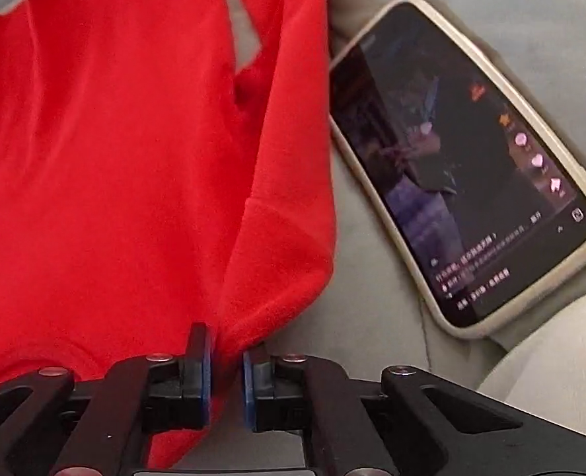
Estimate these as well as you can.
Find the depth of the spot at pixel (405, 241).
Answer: approximately 21.2 cm
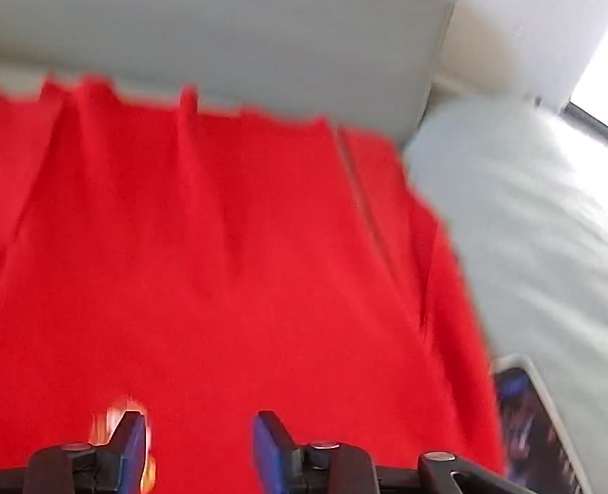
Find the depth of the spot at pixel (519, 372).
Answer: approximately 43.8 cm
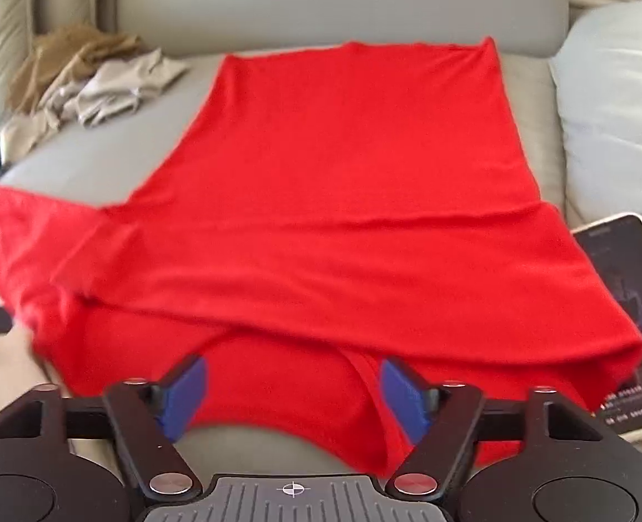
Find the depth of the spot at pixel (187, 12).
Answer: approximately 66.6 cm
